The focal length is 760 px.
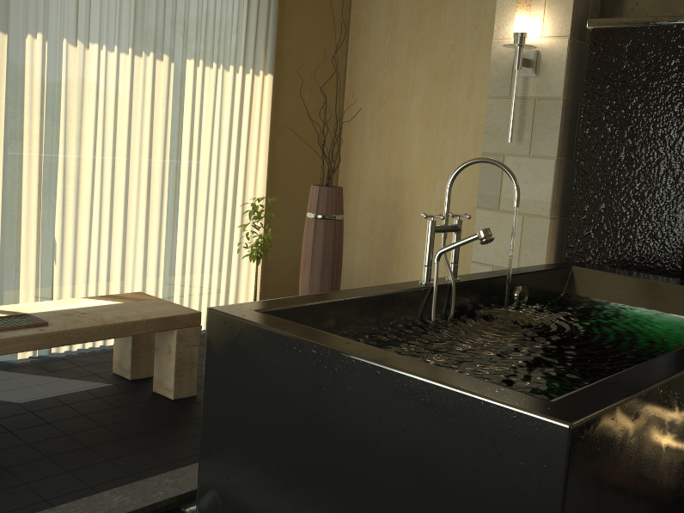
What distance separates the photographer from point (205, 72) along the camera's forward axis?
4.43m

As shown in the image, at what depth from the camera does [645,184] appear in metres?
3.63

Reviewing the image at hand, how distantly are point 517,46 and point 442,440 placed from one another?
2.85m

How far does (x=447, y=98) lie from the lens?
4.75 metres

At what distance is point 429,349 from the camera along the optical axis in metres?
2.26

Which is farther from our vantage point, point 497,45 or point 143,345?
point 497,45

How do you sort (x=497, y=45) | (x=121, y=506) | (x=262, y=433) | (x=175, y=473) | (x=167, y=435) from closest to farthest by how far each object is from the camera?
(x=262, y=433) < (x=121, y=506) < (x=175, y=473) < (x=167, y=435) < (x=497, y=45)

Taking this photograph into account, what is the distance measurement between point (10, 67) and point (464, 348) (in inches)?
104

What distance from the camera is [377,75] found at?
5134 mm

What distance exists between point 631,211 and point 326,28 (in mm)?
2482

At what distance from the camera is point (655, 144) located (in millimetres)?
3583

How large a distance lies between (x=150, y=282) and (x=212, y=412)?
7.98 ft

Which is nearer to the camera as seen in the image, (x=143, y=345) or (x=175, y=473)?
(x=175, y=473)

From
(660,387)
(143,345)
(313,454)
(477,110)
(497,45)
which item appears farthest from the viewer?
(477,110)

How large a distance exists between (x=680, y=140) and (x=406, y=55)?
201 centimetres

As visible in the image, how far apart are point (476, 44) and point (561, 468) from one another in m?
3.65

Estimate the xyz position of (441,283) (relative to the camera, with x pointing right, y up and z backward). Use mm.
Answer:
(356, -95, -2729)

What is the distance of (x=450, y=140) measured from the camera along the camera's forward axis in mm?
4755

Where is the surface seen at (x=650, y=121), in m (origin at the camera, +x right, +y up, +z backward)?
(1.48, 0.64, -3.59)

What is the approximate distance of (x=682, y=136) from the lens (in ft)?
11.5

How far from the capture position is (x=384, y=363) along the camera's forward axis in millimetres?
1654

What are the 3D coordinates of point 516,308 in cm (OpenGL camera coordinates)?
(68, -20, -297)

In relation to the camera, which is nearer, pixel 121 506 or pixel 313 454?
pixel 313 454
